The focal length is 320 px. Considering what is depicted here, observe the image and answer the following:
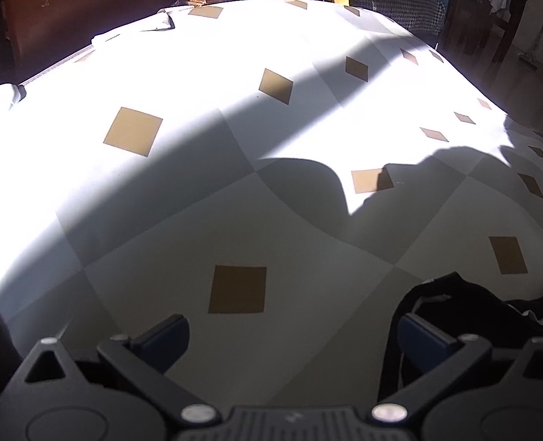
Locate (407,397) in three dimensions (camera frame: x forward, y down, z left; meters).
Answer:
(0.059, 0.039, -0.030)

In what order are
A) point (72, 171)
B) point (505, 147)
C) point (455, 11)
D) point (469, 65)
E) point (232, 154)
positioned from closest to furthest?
point (72, 171) < point (232, 154) < point (505, 147) < point (455, 11) < point (469, 65)

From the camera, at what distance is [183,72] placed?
1.060 ft

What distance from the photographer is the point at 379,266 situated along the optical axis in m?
0.251

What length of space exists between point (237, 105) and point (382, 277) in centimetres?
23.6

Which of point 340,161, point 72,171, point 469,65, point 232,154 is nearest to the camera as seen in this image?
point 72,171

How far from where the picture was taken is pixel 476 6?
162.8 cm

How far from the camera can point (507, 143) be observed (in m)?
0.460

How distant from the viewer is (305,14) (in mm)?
486

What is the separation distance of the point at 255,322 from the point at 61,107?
0.895ft

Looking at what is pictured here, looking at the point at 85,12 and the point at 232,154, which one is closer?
the point at 232,154

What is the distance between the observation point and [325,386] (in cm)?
18.7

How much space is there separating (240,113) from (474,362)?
1.071 feet

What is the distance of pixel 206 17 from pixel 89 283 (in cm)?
37.5

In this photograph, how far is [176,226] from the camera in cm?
26.9

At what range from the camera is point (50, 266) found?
0.208m

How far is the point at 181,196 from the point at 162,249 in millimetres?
52

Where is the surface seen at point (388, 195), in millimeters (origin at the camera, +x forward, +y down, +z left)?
(318, -27, -120)

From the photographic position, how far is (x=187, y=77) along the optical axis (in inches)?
12.72

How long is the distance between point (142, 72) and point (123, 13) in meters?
0.290

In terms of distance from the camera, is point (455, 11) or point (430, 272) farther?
point (455, 11)

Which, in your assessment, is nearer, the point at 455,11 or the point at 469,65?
the point at 455,11

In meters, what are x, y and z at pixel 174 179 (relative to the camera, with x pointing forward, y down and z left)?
(0.281, -0.038, 0.087)
